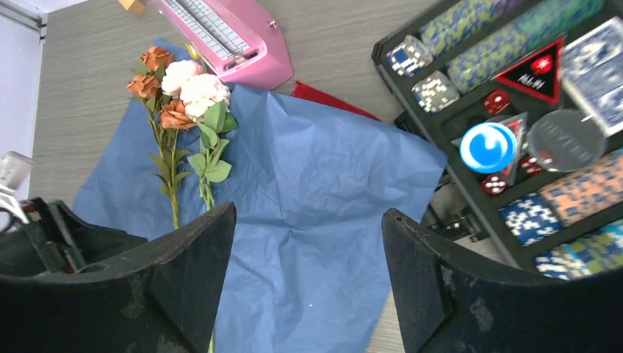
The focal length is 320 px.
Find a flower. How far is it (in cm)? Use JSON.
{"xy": [184, 69], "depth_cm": 47.6}
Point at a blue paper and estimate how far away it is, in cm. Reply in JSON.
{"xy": [330, 167], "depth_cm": 37.6}
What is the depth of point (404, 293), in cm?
11.3
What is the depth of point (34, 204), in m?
0.350
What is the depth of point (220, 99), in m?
0.451
